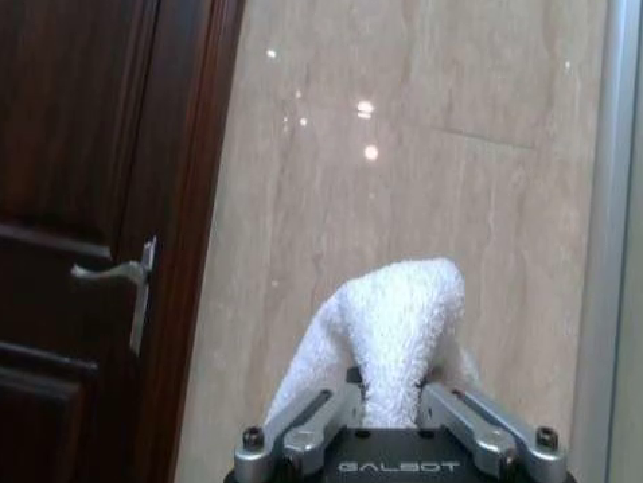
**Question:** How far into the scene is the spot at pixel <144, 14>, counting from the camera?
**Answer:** 77.2 centimetres

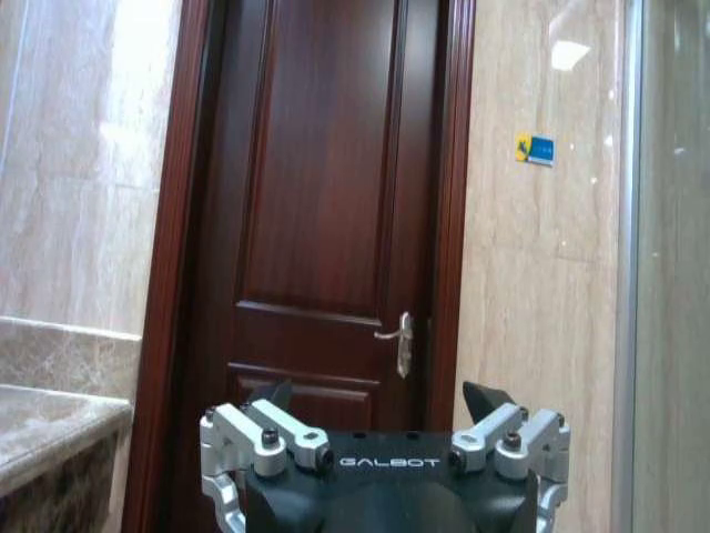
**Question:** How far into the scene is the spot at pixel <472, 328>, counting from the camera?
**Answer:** 103.4 centimetres

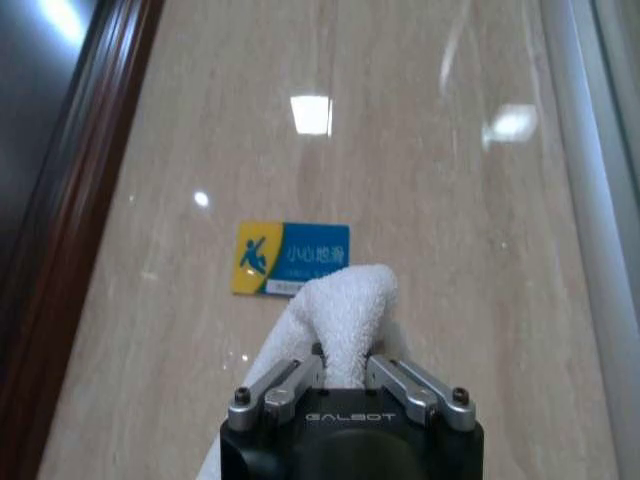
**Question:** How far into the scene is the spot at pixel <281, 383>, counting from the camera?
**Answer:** 15.8 centimetres

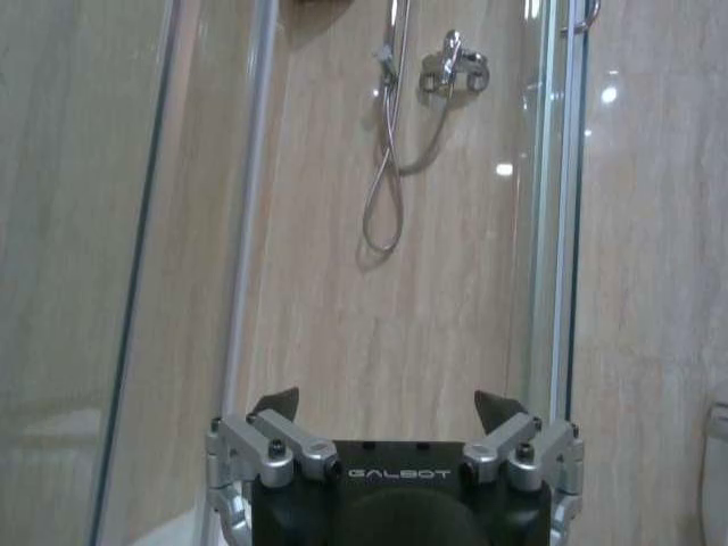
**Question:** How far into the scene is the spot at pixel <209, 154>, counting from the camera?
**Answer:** 96.4 centimetres

